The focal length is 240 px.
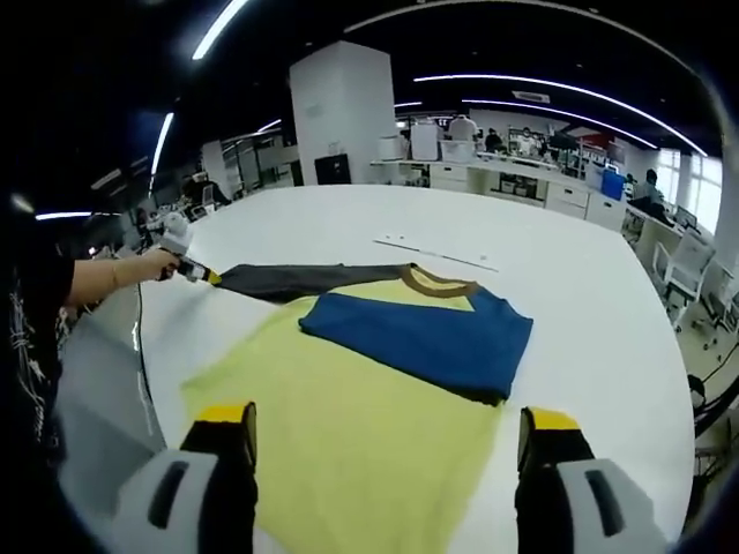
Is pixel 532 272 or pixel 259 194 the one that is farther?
pixel 259 194

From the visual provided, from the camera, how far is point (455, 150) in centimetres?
195.1

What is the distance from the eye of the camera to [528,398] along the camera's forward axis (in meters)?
0.21

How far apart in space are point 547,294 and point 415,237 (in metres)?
0.34

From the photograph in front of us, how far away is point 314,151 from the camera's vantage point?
2677 mm

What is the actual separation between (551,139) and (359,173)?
4.73 m

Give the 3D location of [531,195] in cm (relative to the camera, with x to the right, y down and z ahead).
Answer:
(280.1, -187.3, 368.3)

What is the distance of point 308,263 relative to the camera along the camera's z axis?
0.51 metres

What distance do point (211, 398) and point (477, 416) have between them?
31.4 centimetres

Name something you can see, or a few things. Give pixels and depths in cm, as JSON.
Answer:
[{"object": "white table", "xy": [577, 290], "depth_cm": 35.5}, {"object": "yellow shirt", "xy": [346, 426], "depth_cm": 21.4}, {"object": "brown collar", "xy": [435, 281], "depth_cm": 40.3}, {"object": "sleeve", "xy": [295, 281], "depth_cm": 44.3}, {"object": "white pillar", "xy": [341, 115], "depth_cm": 225.9}]

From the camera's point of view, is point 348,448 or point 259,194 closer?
point 348,448

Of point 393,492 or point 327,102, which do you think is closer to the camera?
point 393,492

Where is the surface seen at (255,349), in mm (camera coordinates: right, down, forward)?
(-181, 77, 307)

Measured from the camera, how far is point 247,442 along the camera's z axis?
7.3 centimetres

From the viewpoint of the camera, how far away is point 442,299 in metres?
0.36

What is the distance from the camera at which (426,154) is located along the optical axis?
2.14 metres

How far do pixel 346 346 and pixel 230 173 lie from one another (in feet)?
21.51

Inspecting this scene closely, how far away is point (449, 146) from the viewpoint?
76.79 inches
